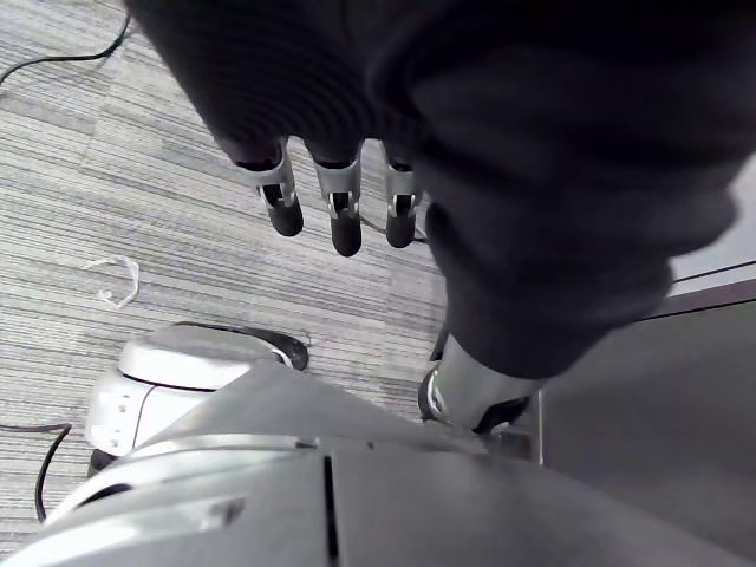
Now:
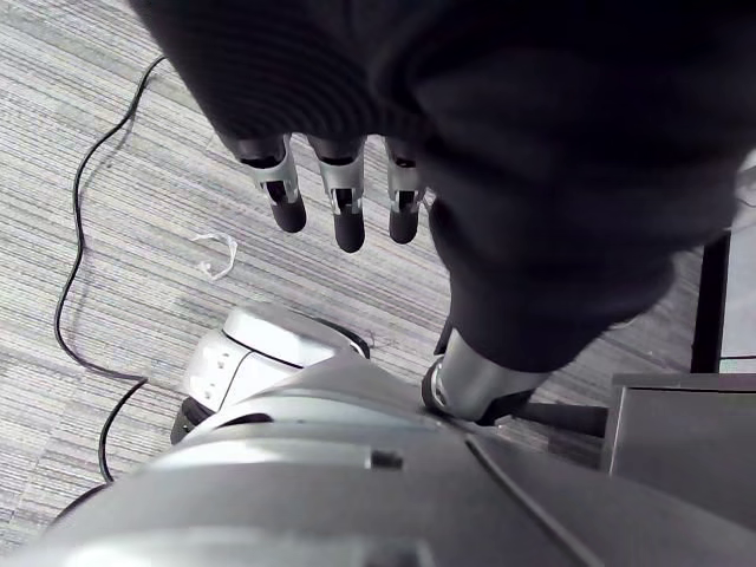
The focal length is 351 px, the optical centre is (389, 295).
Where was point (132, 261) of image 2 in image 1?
[18, 304]
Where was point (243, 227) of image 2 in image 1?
[142, 245]
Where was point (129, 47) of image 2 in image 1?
out of view
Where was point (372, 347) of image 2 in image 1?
[310, 346]
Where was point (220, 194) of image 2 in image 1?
[107, 213]
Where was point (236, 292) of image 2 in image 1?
[148, 316]
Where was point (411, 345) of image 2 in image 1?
[349, 336]
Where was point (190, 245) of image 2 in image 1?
[83, 274]
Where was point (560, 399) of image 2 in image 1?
hidden
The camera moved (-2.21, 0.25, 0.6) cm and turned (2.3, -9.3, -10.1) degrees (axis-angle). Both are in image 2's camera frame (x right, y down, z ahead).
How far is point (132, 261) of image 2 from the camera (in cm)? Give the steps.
Match in image 1: (18, 304)
Lens distortion: small
With the camera's turn undone = (18, 304) rotated by (-2.3, 9.3, 10.1) degrees = (124, 264)
Disparity in x = 124 - 132 = -8 px, too small to triangulate
Depth by eye ~ 46.9 cm
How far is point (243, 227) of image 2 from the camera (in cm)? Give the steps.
Match in image 1: (142, 245)
Lens distortion: small
With the camera's turn undone = (142, 245) rotated by (-2.3, 9.3, 10.1) degrees = (230, 229)
Disparity in x = 230 - 243 = -13 px
Pixels from centre = 230 - 389 = -159 px
Depth = (focal length * move right - pixels from centre * move ahead) / disparity = (351 * (-2.21) - (-159) * 0.6) / (-13) = (-775.71 - (-95.4)) / (-13) = -680.31 / (-13) = 52.3 cm
